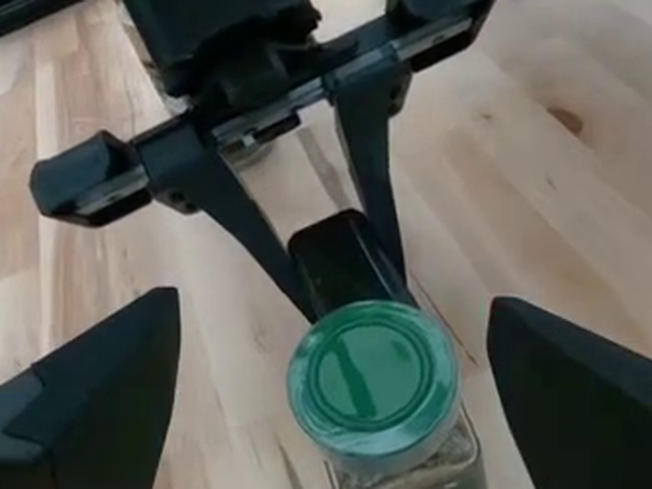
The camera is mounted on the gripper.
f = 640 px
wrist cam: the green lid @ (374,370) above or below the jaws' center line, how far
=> 0.041 metres down
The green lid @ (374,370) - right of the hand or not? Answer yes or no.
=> yes
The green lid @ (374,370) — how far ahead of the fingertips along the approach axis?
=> approx. 0.045 metres
